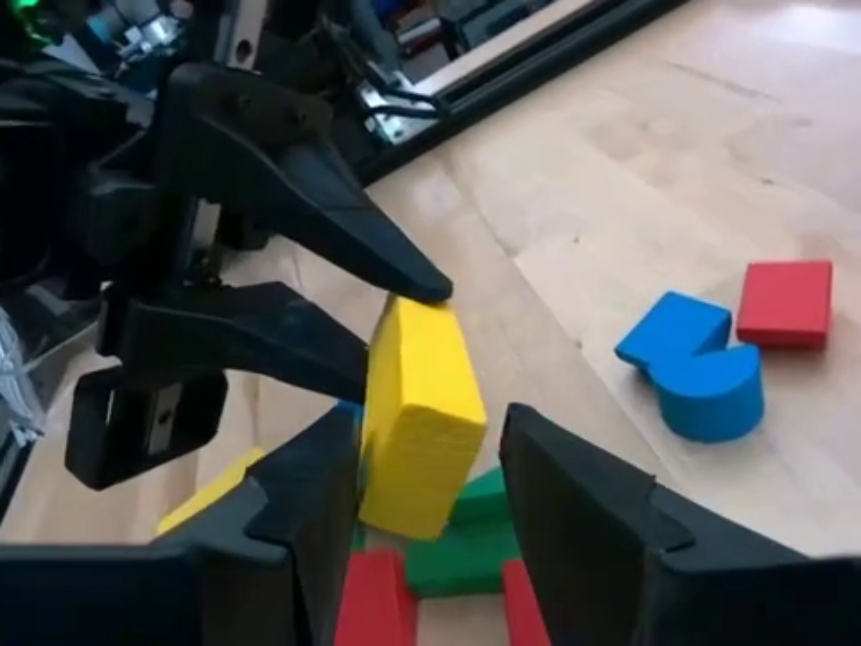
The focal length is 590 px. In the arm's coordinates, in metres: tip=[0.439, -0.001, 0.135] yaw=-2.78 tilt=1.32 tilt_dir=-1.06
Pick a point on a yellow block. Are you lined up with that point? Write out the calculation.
Yellow block: at (424, 413)
Where the gripper would land if lowered straight down: (440, 424)
Offset right in the image ≈ 0.003 m
Offset up in the image ≈ -0.010 m
Image right, in the arm's axes = (cos(yaw), sin(yaw)) = (cos(-2.78), sin(-2.78)) = (-0.935, -0.354)
Image up, in the arm's axes = (-sin(yaw), cos(yaw)) = (0.354, -0.935)
Move = offset right * image right + offset up * image up = 0.003 * (-0.935, -0.354) + (-0.010) * (0.354, -0.935) = (-0.006, 0.008) m
Goal = tip + move = (0.439, -0.001) + (-0.006, 0.008) = (0.433, 0.007) m
Length of the move = sqrt((-0.006)^2 + 0.008^2) = 0.010 m
Lined up (within 0.02 m)? 0.010 < 0.02, so yes
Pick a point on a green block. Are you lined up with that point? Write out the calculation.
Green block: at (452, 564)
Where the gripper would land if lowered straight down: (440, 424)
Offset right in the image ≈ -0.050 m, ignoring height (the point only appears right of the landing spot because of the viewpoint)
Offset up in the image ≈ 0.048 m, ignoring height (the point only appears below the landing spot because of the viewpoint)
Image right, in the arm's axes = (cos(yaw), sin(yaw)) = (cos(-2.78), sin(-2.78)) = (-0.935, -0.354)
Image up, in the arm's axes = (-sin(yaw), cos(yaw)) = (0.354, -0.935)
Move = offset right * image right + offset up * image up = -0.050 * (-0.935, -0.354) + 0.048 * (0.354, -0.935) = (0.064, -0.027) m
Goal = tip + move = (0.439, -0.001) + (0.064, -0.027) = (0.503, -0.028) m
Length of the move = sqrt(0.064^2 + (-0.027)^2) = 0.069 m
Lined up (within 0.02 m)? 0.069 >= 0.02, so no
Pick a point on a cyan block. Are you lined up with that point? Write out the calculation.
Cyan block: at (678, 331)
Where the gripper would land if lowered straight down: (440, 424)
Offset right in the image ≈ 0.064 m
Offset up in the image ≈ 0.115 m
Image right, in the arm's axes = (cos(yaw), sin(yaw)) = (cos(-2.78), sin(-2.78)) = (-0.935, -0.354)
Image up, in the arm's axes = (-sin(yaw), cos(yaw)) = (0.354, -0.935)
Move = offset right * image right + offset up * image up = 0.064 * (-0.935, -0.354) + 0.115 * (0.354, -0.935) = (-0.019, -0.130) m
Goal = tip + move = (0.439, -0.001) + (-0.019, -0.130) = (0.420, -0.131) m
Length of the move = sqrt((-0.019)^2 + (-0.130)^2) = 0.131 m
Lined up (within 0.02 m)? 0.131 >= 0.02, so no
